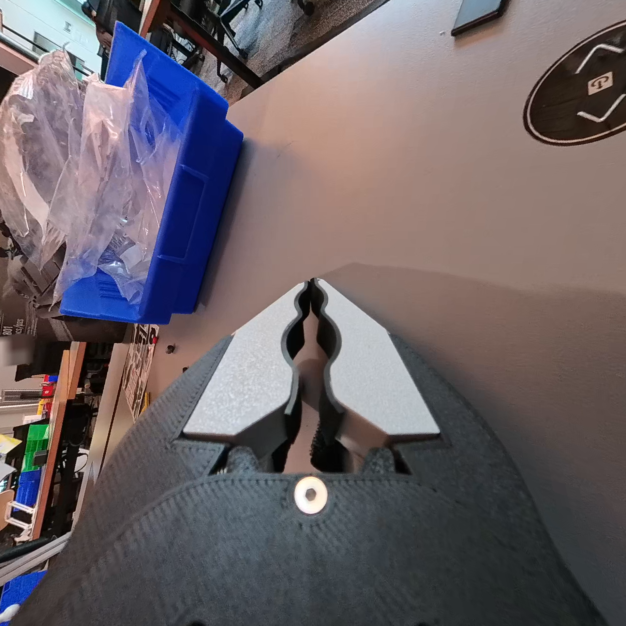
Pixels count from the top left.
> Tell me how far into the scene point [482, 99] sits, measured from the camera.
About 101 mm
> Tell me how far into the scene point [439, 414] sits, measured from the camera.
About 68 mm
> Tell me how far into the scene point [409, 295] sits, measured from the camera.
About 111 mm
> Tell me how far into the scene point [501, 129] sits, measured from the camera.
About 95 mm
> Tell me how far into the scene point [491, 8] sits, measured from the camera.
About 100 mm
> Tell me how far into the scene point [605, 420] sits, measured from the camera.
About 68 mm
